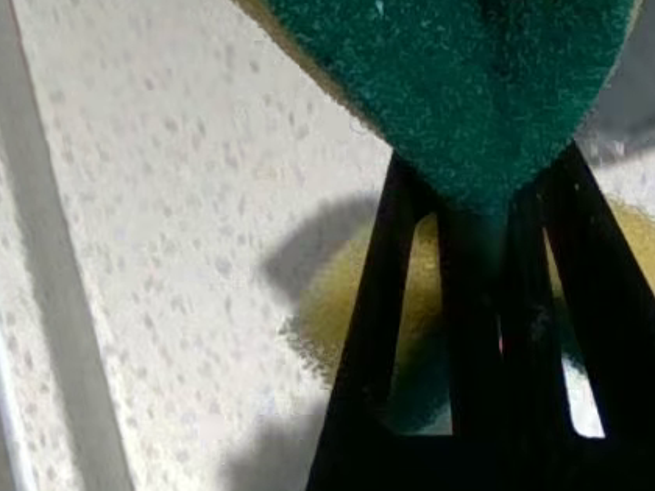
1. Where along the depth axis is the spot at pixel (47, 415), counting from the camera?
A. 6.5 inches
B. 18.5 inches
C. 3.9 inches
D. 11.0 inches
D.
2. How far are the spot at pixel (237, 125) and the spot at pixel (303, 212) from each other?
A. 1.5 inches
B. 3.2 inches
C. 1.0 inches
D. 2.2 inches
A.
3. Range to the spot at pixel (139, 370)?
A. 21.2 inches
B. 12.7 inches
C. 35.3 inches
B.
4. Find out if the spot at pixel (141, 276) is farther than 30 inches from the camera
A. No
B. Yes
A.
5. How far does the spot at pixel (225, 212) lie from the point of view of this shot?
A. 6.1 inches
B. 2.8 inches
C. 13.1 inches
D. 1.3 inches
C.
